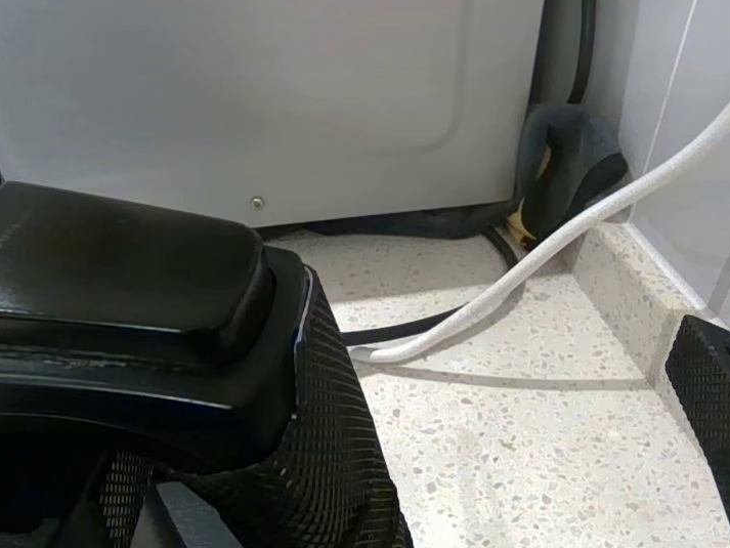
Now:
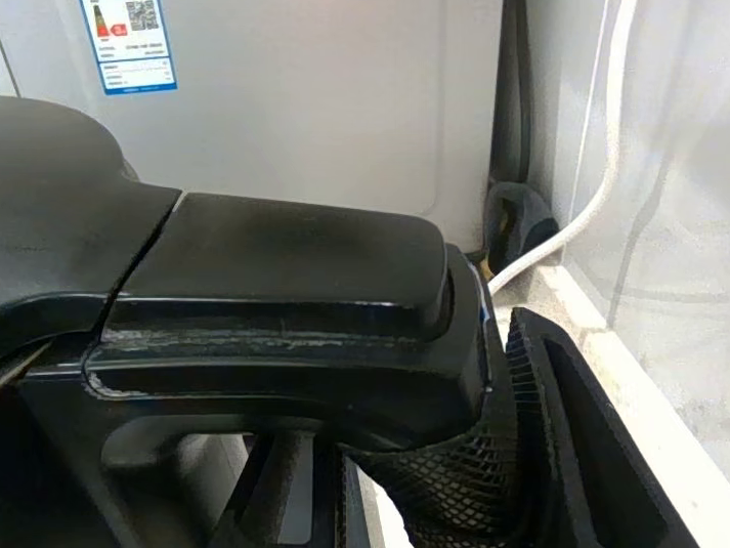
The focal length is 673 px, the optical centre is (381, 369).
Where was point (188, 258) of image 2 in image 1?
on the gripper
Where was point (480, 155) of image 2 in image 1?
[519, 66]
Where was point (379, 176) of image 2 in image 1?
[375, 83]
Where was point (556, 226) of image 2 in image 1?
[627, 167]
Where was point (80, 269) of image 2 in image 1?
on the gripper
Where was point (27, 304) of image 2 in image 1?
on the gripper
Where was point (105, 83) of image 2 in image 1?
out of view
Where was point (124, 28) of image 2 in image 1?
out of view
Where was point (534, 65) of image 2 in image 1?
out of view
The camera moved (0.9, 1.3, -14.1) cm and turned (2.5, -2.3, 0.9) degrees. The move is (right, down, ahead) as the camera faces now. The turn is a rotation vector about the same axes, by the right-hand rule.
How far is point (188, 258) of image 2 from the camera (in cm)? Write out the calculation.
In image 1: it moves with the camera, so can't triangulate
Estimated depth ≈ 7.8 cm
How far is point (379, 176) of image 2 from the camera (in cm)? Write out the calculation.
In image 1: (375, 83)
Lens distortion: small
Corrected for the turn = (375, 83) rotated by (-2.5, 2.3, -0.9) degrees = (398, 117)
Parallax in y = 117 − 176 = -59 px
Pixels from centre = 117 − 369 = -252 px
Depth = (focal length × move down − pixels from centre × move ahead) ÷ parallax = (673 × 1.3 − (-252) × (-14.1)) ÷ (-59) = (874.9 − 3553.2) ÷ (-59) = -2678.3 ÷ (-59) = 45.4 cm
